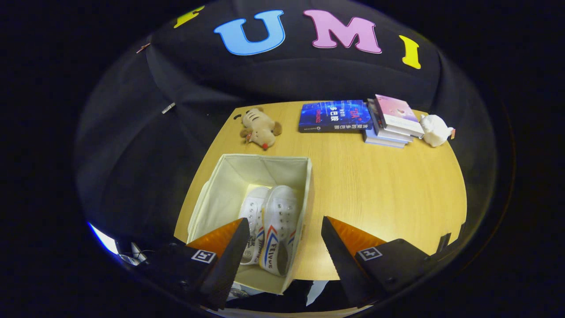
Pick the nearer of the cream fabric storage box at (212, 194) and pixel (222, 140).
=> The cream fabric storage box at (212, 194)
Pick the nearer of the wooden table at (379, 190) and the tan plush toy at (259, 128).
=> The wooden table
Pick the nearer of pixel (329, 59) and pixel (387, 110).
=> Pixel (387, 110)
Pick the nearer of pixel (367, 255) and pixel (329, 148).
=> Pixel (367, 255)
Pick the nearer of pixel (339, 115) and pixel (180, 162).
=> Pixel (339, 115)
How far does the camera sit from the blue book at (334, 116)? Roughly is fine. Spell it out.
=> Four hundred eighty-seven millimetres
Roughly how far is the wooden table at (379, 190) from the cream fabric storage box at (212, 194) in the actual scene? Roughly is fine. Spell it out.
=> Four hundred thirty-one millimetres
